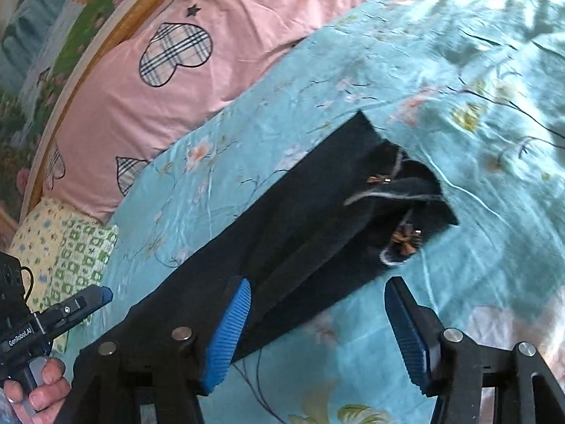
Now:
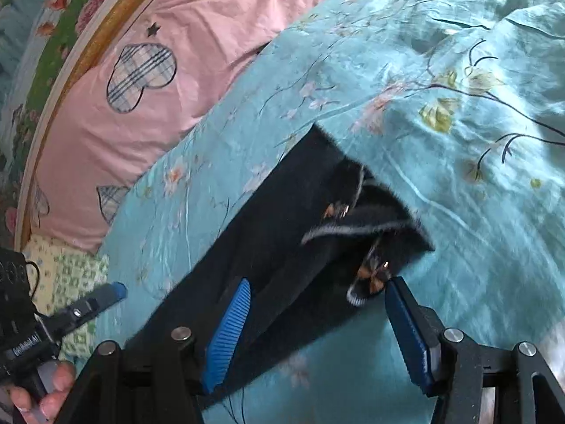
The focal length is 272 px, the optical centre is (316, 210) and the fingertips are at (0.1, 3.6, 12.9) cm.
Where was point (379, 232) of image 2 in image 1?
[414, 201]
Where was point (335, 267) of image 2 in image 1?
[369, 232]
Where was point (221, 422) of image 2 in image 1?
[232, 384]
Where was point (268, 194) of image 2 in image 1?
[304, 171]
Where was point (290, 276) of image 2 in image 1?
[328, 236]
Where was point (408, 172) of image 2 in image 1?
[437, 161]
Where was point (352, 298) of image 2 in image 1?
[385, 259]
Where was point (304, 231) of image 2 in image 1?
[346, 196]
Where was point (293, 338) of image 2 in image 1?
[323, 295]
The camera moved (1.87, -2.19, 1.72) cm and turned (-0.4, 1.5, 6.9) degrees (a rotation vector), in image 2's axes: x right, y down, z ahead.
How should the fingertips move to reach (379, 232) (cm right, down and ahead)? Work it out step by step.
In image 1: (414, 201)
Lens distortion: small
With the camera's turn undone = (414, 201) rotated by (0.4, -1.5, -6.9) degrees = (404, 188)
Disparity in y = 188 - 232 = -44 px
Pixels from centre = 188 - 210 = -22 px
Depth = (focal length × move down - pixels from centre × move ahead) / disparity = (272 × (-2.19) - (-22) × 1.72) / (-44) = (-595.68 - (-37.84)) / (-44) = -557.84 / (-44) = 12.7 cm
Right of the camera = (x - centre x) × depth / focal length = (379 - 316) × 12.7 / 272 = 2.9 cm
Down from the camera = (y - centre y) × depth / focal length = (232 - 210) × 12.7 / 272 = 1.0 cm
Offset = (right, down, depth) - fingertips = (2.9, 1.0, 12.7) - (0.1, 3.6, 12.9) = (2.8, -2.6, -0.2) cm
Between the fingers? no
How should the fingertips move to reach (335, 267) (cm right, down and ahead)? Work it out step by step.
In image 1: (369, 232)
Lens distortion: small
With the camera's turn undone = (369, 232) rotated by (0.4, -1.5, -6.9) degrees = (364, 224)
Disparity in y = 224 - 267 = -43 px
Pixels from centre = 224 - 210 = 14 px
Depth = (focal length × move down - pixels from centre × move ahead) / disparity = (272 × (-2.19) - 14 × 1.72) / (-43) = (-595.68 - 24.08) / (-43) = -619.76 / (-43) = 14.4 cm
Right of the camera = (x - centre x) × depth / focal length = (335 - 316) × 14.4 / 272 = 1.0 cm
Down from the camera = (y - centre y) × depth / focal length = (267 - 210) × 14.4 / 272 = 3.0 cm
Offset = (right, down, depth) - fingertips = (1.0, 3.0, 14.4) - (0.1, 3.6, 12.9) = (0.9, -0.6, 1.5) cm
Between the fingers? no
